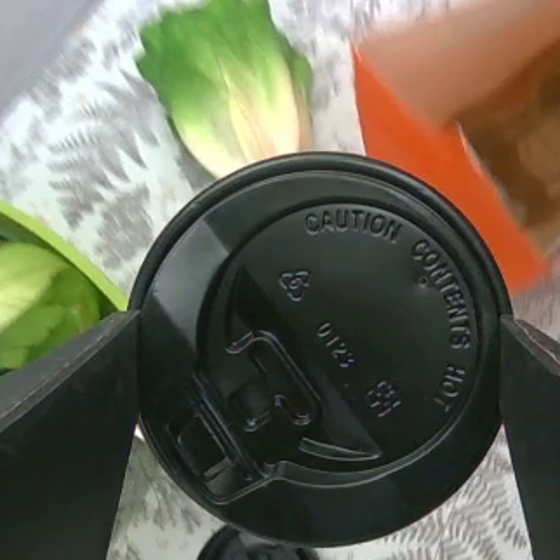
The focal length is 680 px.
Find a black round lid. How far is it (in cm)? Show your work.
Pixel: (319, 300)
Edges: (320, 153), (320, 545)
Apparent size = 545 - 153 = 392 px
True size ≈ 8.3 cm
Distance = focal length * true size / apparent size = 680 * 8.3 / 392 = 14.4 cm
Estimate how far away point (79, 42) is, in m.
0.651
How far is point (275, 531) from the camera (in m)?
0.142
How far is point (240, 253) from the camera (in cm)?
14.5
